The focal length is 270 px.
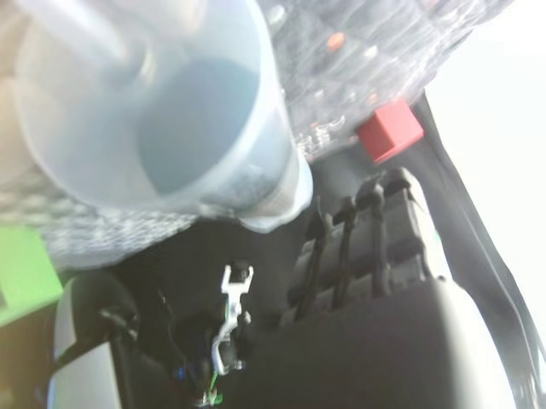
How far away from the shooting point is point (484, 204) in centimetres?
39.1

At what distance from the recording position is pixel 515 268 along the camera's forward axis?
397 millimetres

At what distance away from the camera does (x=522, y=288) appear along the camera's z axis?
1.306 ft

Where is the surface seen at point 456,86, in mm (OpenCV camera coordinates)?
(208, -153, 332)

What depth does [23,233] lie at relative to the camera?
171 millimetres

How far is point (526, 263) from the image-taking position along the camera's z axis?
384 millimetres

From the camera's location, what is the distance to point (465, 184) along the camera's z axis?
0.40 meters

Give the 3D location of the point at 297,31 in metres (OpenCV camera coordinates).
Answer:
(0.002, -0.080, 0.121)

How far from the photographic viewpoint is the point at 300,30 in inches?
4.78

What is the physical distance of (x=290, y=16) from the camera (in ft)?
0.37

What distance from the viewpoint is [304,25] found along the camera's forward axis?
0.391 feet
